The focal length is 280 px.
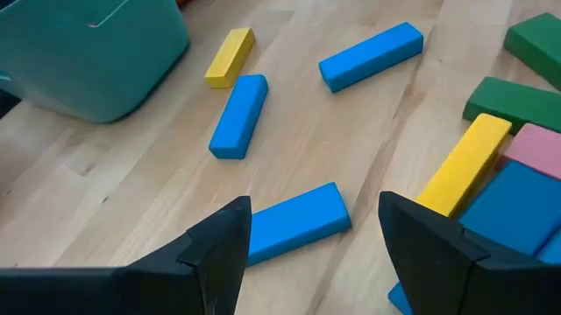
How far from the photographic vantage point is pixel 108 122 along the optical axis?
0.967 ft

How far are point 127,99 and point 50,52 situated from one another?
7.0 cm

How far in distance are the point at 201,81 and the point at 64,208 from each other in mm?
165

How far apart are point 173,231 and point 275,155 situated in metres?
0.087

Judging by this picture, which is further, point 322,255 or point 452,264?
point 322,255

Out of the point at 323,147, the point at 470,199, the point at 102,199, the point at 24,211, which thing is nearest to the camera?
the point at 470,199

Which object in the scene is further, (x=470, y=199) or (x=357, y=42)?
(x=357, y=42)

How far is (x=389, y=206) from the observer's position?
0.297ft

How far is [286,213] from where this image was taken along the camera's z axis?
0.156 meters

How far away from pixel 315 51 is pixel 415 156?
137 millimetres

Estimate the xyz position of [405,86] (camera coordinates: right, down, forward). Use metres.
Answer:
(0.086, -0.053, 0.200)

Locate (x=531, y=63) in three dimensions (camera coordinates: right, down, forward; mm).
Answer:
(154, -60, 174)

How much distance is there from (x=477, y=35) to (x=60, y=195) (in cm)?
36.7

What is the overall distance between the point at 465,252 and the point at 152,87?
30.8 cm

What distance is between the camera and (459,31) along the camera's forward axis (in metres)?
0.211

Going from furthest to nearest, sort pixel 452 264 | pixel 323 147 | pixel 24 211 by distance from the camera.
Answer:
pixel 24 211 → pixel 323 147 → pixel 452 264

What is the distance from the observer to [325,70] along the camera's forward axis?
0.697 feet

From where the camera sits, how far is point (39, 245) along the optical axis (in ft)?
0.741

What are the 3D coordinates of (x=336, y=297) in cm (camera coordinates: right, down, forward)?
(2.6, 6.8, 14.0)

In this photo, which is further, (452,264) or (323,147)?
(323,147)

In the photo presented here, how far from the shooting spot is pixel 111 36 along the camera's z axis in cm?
24.3

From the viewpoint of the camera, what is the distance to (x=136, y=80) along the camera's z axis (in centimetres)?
27.6

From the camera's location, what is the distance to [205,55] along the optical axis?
308mm
